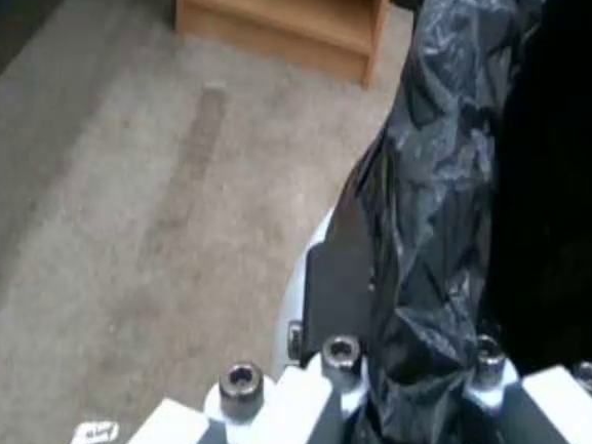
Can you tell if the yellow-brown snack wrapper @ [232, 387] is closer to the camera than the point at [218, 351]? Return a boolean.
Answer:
can't see any yellow-brown snack wrapper
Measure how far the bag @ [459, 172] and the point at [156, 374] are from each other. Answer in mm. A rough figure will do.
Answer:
~513 mm
